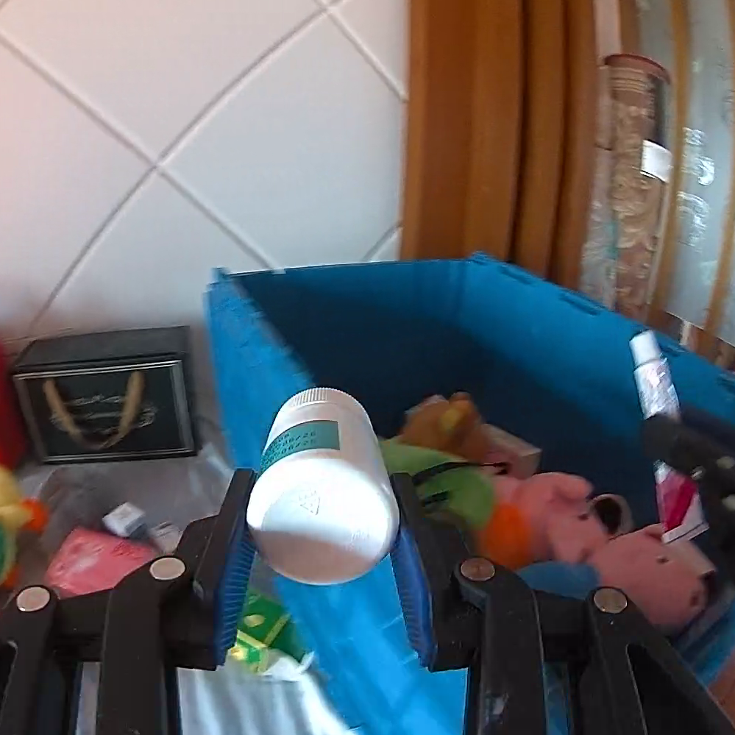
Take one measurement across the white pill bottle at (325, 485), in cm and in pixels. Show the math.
Real size ≈ 3.3 cm
Endpoints: (247, 509), (385, 468)
Size in pixels = √((385 - 247)² + (509 - 468)²) = 144 px
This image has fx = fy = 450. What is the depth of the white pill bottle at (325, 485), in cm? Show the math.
Distance = focal length × real size / size in pixels = 450 × 3.3 / 144 = 10.3 cm
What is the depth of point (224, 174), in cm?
70.0
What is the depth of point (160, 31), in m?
0.54
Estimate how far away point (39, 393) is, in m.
0.58
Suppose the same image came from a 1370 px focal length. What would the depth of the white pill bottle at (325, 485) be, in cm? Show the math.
Distance = focal length × real size / size in pixels = 1370 × 3.3 / 144 = 31.4 cm
